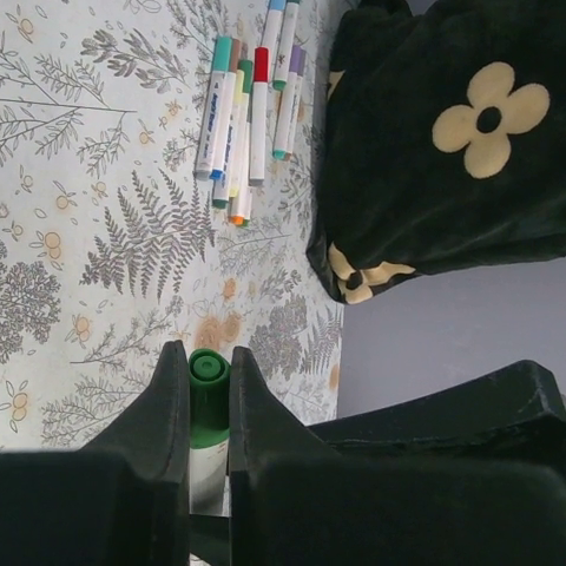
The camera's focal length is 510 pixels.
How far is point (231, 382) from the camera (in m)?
0.112
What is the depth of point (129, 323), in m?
0.367
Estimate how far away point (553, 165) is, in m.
0.493
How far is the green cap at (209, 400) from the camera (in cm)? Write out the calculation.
True size: about 2.4 cm
Opposite edges: (208, 349), (210, 446)
Apparent size = sqrt((210 - 208)^2 + (446 - 349)^2) = 97 px
Distance = focal length * true size / apparent size = 510 * 2.4 / 97 = 12.6 cm
